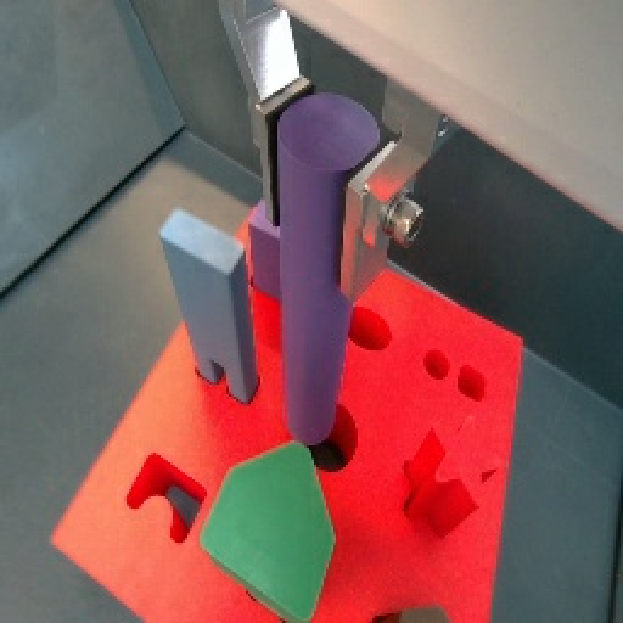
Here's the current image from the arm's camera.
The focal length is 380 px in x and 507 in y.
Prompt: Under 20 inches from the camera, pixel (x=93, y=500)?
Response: Yep

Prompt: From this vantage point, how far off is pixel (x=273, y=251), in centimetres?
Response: I'd say 25.9 centimetres.

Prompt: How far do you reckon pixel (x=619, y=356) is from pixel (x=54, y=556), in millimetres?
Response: approx 433 millimetres

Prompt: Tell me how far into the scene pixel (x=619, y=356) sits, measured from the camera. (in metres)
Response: Estimated at 0.302 metres.

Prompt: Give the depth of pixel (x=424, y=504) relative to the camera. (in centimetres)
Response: About 20.6 centimetres from the camera.

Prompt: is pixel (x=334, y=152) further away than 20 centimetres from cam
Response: Nope

